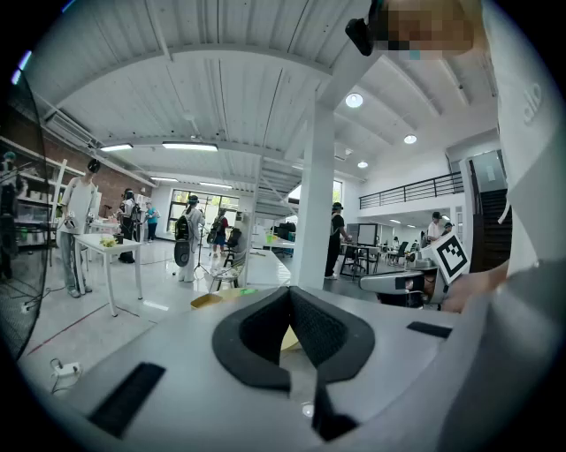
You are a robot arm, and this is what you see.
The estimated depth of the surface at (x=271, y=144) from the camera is 104.1 inches.
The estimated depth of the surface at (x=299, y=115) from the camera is 70.1 inches.
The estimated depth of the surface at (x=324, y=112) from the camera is 50.2 inches.
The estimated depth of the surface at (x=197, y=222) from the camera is 88.9 inches.
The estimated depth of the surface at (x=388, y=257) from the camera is 199.5 inches.
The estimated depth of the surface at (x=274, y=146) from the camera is 106.3 inches.
